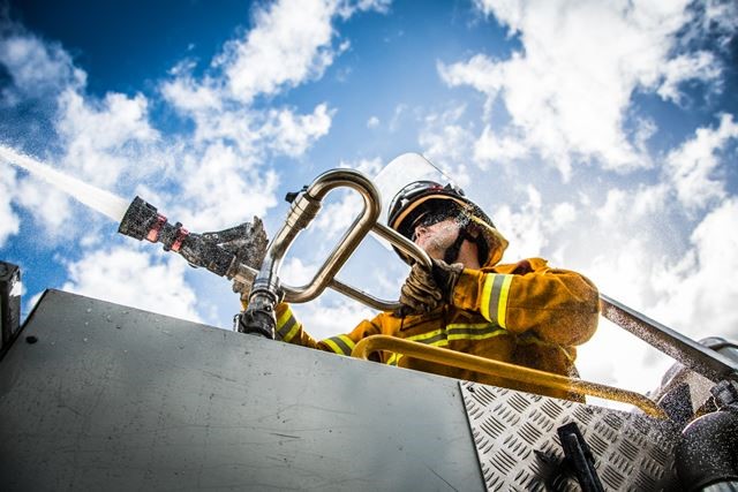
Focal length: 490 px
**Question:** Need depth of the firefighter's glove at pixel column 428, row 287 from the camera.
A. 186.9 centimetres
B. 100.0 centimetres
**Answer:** B

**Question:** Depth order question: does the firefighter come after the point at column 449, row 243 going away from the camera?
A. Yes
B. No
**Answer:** B

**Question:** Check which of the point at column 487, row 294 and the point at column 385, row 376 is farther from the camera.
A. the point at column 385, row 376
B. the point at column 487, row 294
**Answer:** B

